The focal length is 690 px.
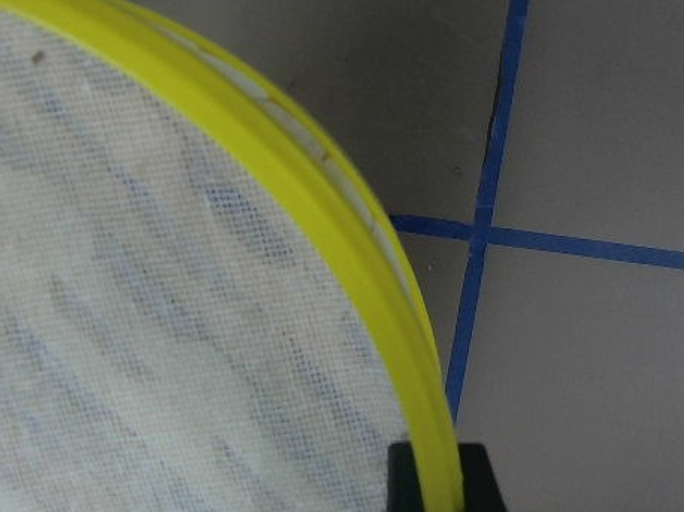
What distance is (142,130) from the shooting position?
0.178 metres

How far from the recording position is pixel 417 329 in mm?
143

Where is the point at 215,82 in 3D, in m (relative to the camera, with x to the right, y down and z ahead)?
(-0.024, -0.033, 0.134)

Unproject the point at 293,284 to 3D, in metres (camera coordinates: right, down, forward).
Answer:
(-0.012, 0.007, 0.179)

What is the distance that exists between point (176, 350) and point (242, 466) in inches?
1.57

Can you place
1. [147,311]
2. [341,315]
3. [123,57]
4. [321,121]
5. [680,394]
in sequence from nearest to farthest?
1. [123,57]
2. [341,315]
3. [147,311]
4. [321,121]
5. [680,394]

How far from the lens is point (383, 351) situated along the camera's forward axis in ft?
0.463

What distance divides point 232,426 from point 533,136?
0.796 feet

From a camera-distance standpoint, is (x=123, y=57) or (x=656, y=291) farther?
(x=656, y=291)

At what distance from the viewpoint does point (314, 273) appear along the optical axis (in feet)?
0.571

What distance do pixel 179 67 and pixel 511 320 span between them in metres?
0.300

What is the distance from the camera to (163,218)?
18.8 cm

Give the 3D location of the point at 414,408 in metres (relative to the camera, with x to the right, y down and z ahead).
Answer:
(0.015, 0.031, 0.141)

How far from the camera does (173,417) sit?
0.702ft

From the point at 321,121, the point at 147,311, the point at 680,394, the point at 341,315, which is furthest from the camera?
the point at 680,394

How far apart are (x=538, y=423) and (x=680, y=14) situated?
0.794 feet

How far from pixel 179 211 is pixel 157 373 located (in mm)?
54

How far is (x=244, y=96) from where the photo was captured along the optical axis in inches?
5.35

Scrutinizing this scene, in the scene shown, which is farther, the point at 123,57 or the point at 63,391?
the point at 63,391

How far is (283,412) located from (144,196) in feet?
0.229

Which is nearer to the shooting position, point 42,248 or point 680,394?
point 42,248

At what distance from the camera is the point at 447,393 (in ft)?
1.326

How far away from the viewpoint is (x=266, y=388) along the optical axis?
0.642 ft
